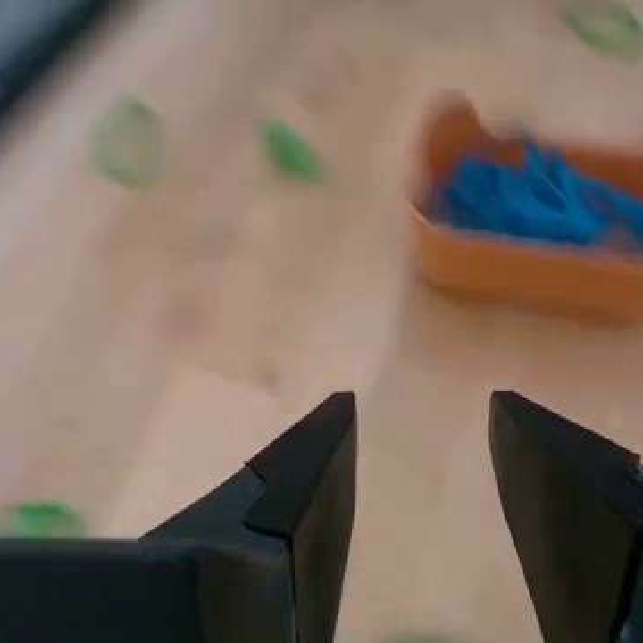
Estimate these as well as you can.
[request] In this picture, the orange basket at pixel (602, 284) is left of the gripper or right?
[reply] Right
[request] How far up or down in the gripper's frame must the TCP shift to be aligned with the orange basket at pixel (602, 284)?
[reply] 2.1 cm down
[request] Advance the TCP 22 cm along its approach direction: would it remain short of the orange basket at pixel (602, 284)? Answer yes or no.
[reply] No
